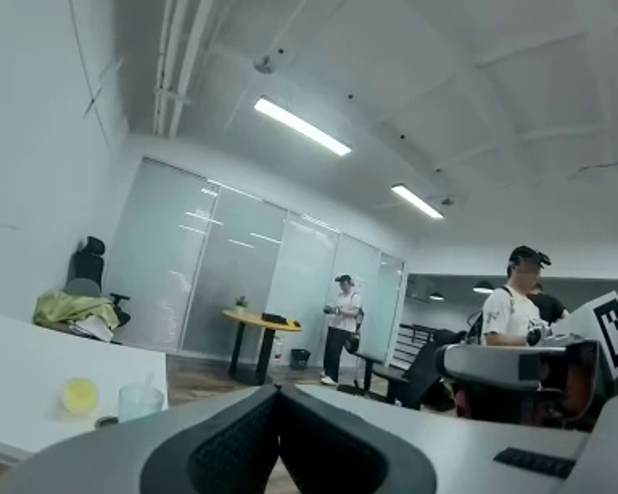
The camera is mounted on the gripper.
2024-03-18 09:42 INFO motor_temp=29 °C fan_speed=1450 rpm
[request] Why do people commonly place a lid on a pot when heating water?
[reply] A lid retains heat, so the water boils sooner.
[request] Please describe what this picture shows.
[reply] The picture shows a wide-angle view over a white surface with a yellow item and a translucent cup on it, with dark gripper jaws at the bottom edge and people in caps standing farther back in a bright room.
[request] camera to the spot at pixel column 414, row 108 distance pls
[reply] 2.80 m
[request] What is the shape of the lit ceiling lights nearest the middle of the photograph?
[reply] They are long, narrow rectangles.
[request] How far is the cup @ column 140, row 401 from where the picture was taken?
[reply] 0.27 m
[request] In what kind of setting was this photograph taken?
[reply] It was taken indoors, in an office-like room with glass partitions.
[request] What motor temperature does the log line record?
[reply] The log line records a motor temperature of 29 °C.
